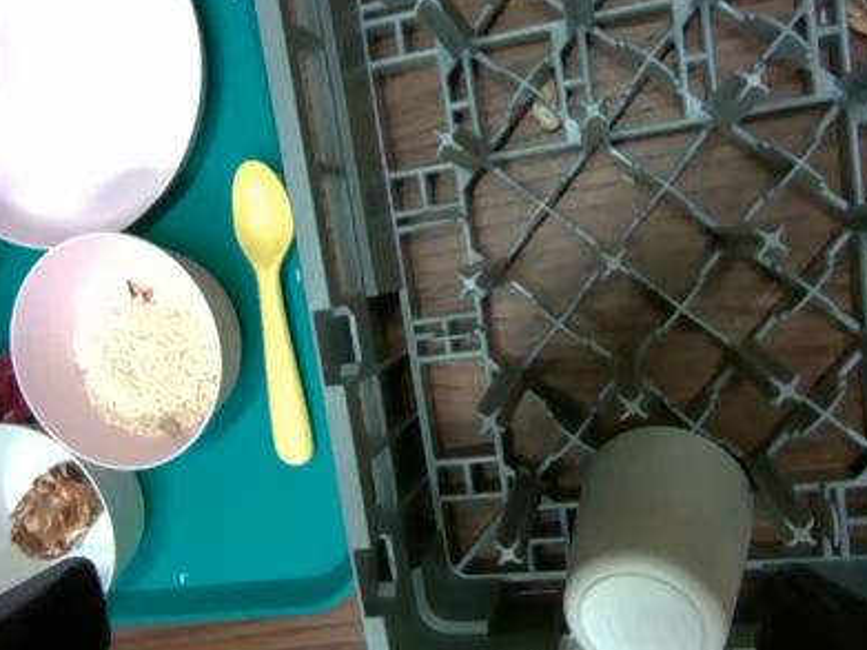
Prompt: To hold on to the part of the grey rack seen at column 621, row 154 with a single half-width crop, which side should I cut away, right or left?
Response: left

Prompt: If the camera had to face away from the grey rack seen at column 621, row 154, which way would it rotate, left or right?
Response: left

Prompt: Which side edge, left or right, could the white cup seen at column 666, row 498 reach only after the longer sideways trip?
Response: left

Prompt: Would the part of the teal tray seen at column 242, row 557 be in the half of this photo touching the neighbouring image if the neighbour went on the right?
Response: no

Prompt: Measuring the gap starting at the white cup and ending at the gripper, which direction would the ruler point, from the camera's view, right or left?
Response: left

